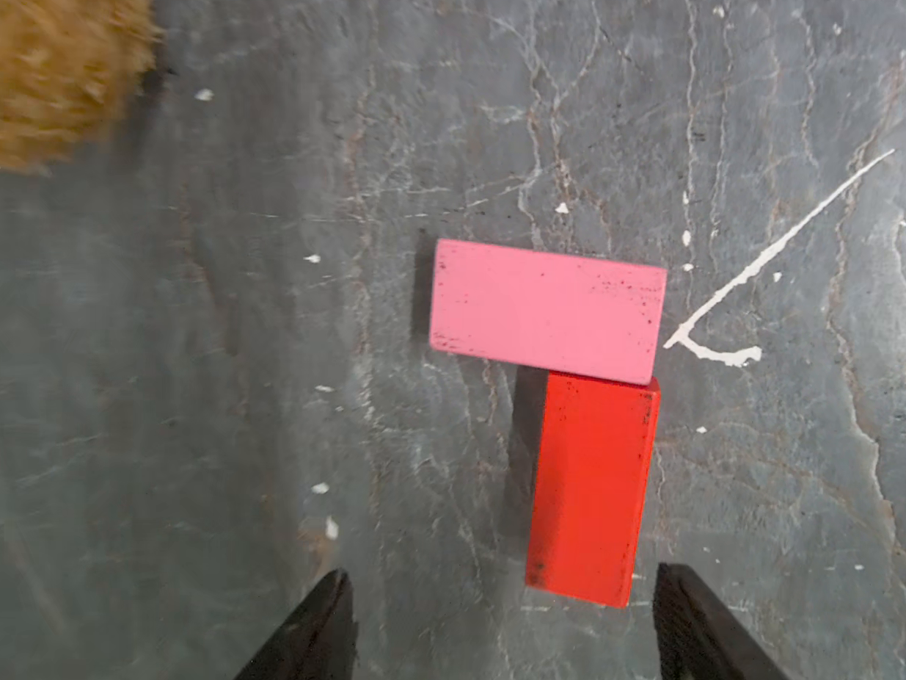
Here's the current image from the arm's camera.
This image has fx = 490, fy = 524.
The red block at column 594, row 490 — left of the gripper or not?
no

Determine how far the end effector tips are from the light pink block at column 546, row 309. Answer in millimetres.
~65mm

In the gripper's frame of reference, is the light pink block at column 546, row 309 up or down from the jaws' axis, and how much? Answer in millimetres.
35mm up

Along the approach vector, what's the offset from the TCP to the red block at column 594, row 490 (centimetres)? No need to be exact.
~4cm

